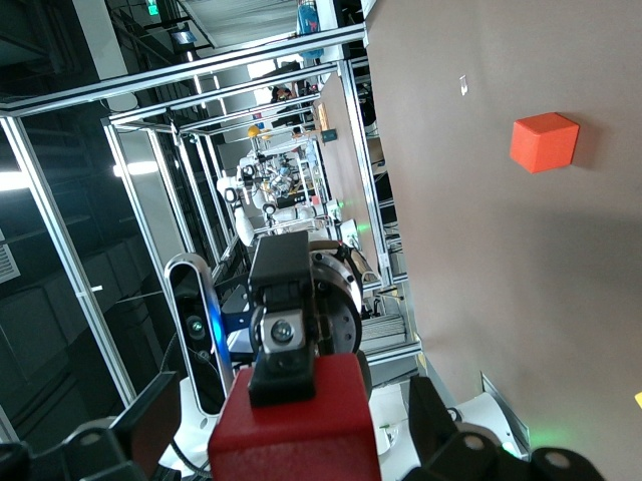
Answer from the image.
Query: How far is the fingertip position from the red block located at [543, 145]?
Result: 0.412 meters, roughly.
